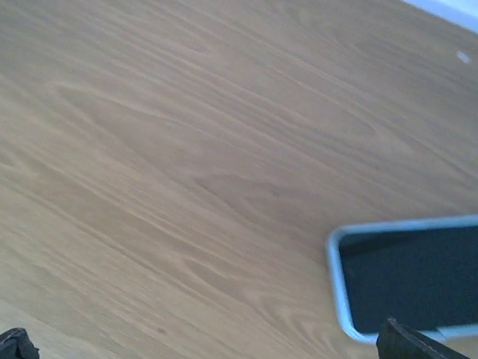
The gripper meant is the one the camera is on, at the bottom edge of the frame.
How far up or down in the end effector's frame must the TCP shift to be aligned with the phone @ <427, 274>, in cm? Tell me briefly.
Go 6.6cm down.

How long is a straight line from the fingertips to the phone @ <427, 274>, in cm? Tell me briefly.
The phone @ <427, 274> is located 20.8cm from the end effector's fingertips.

